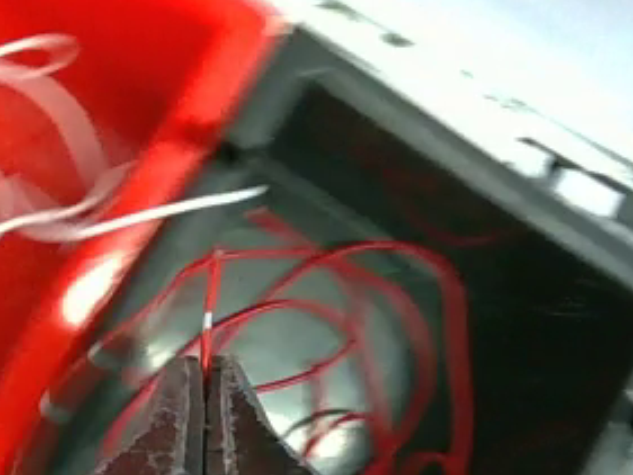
please estimate depth for the spot at (467,467)
Answer: 256 millimeters
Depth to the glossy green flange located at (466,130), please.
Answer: not in view
Report the depth value at the black bin located at (557,302).
Answer: 247 millimeters
